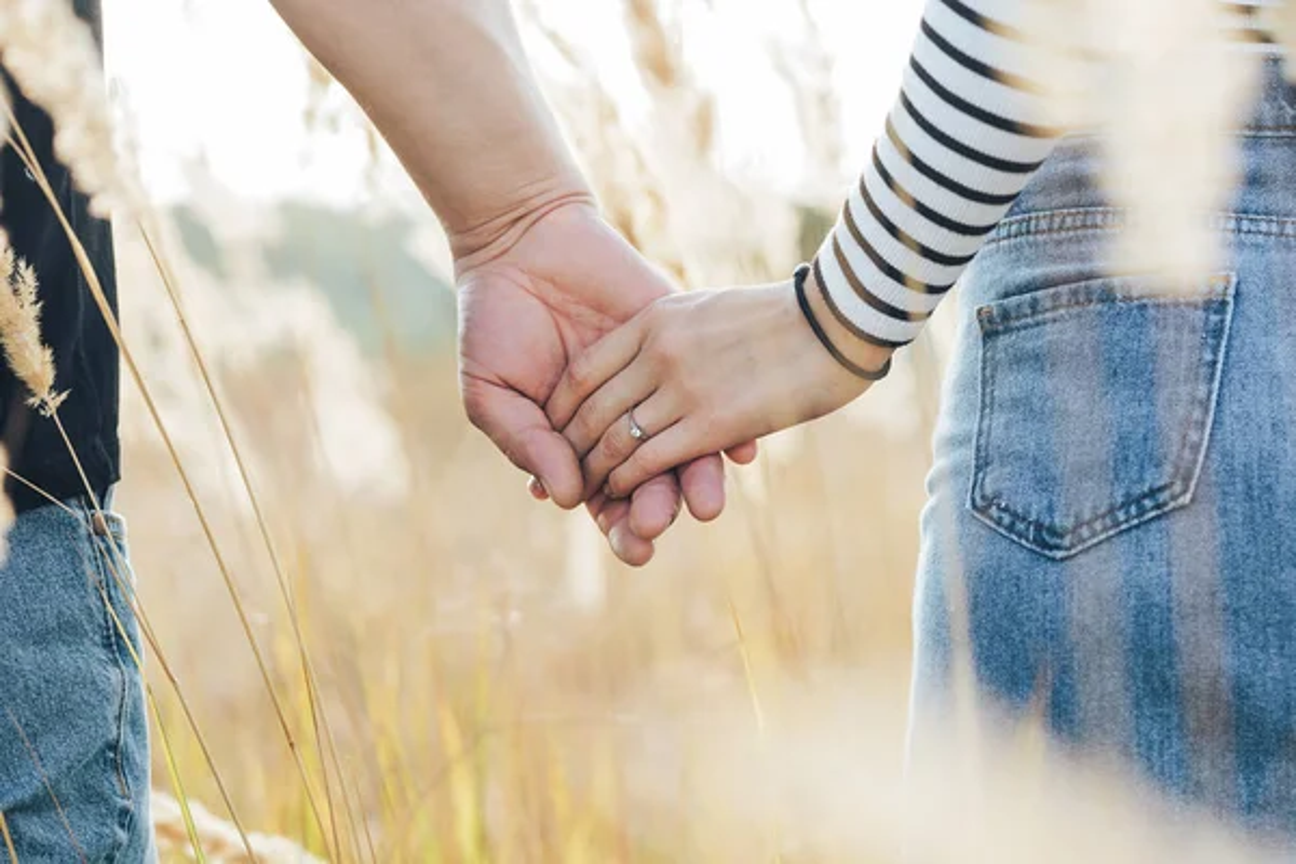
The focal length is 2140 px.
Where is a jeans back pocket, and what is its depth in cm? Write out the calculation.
Pixel: (1096, 407)
Opposite edges: (1003, 532), (1219, 275)
Apparent size = √((1219 − 1003)² + (532 − 275)²) = 336 px
Real size ≈ 13.6 cm
Depth = focal length × real size / apparent size = 2140 × 13.6 / 336 = 86.6 cm
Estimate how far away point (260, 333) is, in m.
1.465
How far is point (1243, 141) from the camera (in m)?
0.867
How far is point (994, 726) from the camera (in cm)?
87.4
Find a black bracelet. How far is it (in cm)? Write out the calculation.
Pixel: (824, 335)
Opposite edges: (793, 277), (867, 379)
Apparent size = √((867 − 793)² + (379 − 277)²) = 126 px
Real size ≈ 6.4 cm
Depth = focal length × real size / apparent size = 2140 × 6.4 / 126 = 108.7 cm
